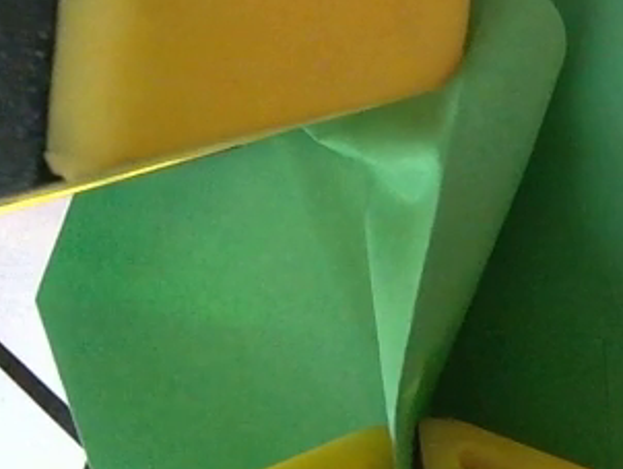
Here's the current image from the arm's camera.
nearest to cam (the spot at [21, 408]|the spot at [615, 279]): The spot at [615, 279]
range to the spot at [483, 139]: 3.3 inches
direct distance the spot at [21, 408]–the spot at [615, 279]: 4.4 inches
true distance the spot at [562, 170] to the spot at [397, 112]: 0.8 inches
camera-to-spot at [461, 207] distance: 3.4 inches
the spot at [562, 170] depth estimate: 3.5 inches
